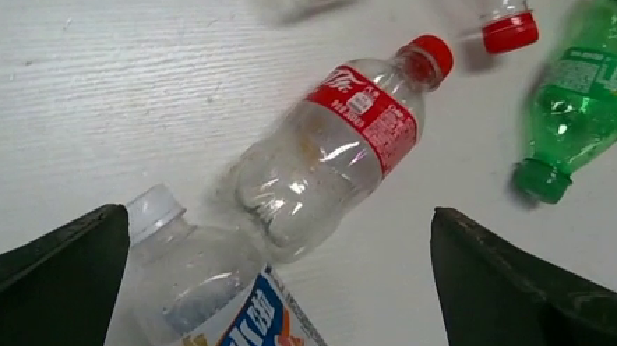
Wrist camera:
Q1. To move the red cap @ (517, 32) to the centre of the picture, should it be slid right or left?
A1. left

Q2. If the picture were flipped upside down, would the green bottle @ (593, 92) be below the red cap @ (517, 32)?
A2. no

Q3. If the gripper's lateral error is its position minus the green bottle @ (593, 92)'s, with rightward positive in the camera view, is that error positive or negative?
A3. negative

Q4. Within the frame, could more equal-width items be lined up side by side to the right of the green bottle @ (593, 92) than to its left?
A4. no

